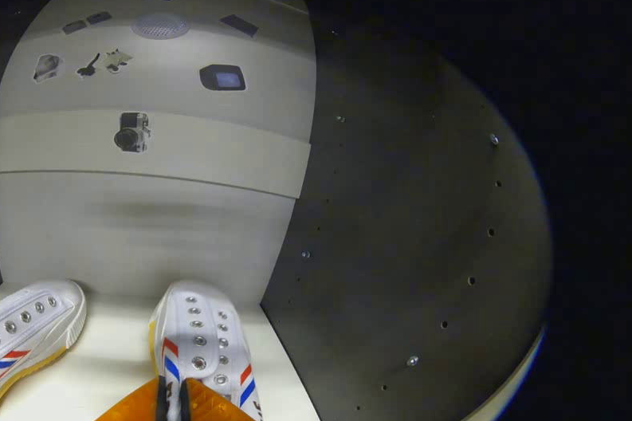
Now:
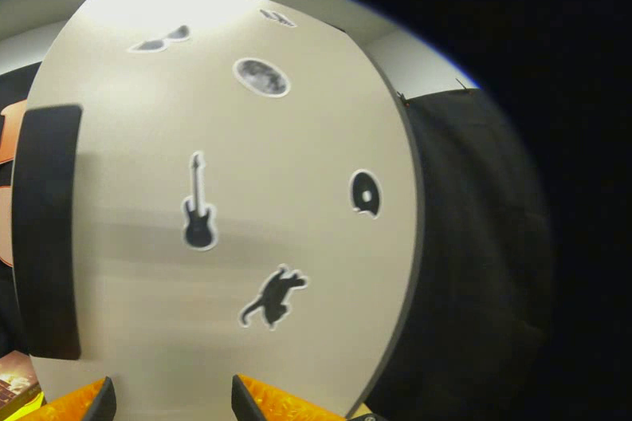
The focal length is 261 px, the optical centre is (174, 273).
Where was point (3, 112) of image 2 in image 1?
out of view
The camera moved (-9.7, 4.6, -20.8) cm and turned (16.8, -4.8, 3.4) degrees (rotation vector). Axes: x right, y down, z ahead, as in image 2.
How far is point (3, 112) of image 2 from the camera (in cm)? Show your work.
In image 1: out of view, so can't triangulate
Depth ≈ 62.6 cm
